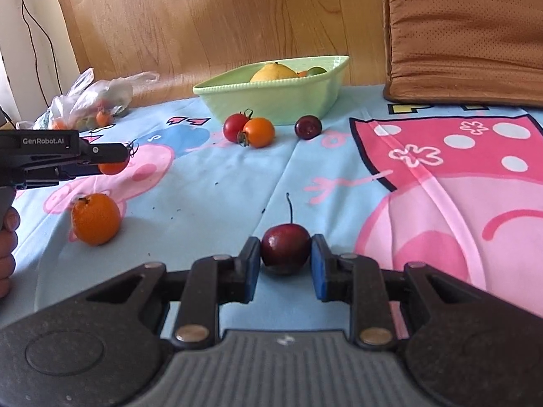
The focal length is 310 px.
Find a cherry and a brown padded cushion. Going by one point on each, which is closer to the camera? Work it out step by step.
Cherry: pixel (308, 125), depth ≈ 29.0 cm
Brown padded cushion: pixel (482, 26), depth ≈ 37.2 cm
Depths: 29.0 < 37.2
Answer: cherry
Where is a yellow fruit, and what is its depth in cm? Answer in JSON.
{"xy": [271, 71], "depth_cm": 33.5}
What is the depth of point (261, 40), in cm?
52.0
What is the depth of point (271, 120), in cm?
34.2
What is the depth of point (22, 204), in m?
0.288
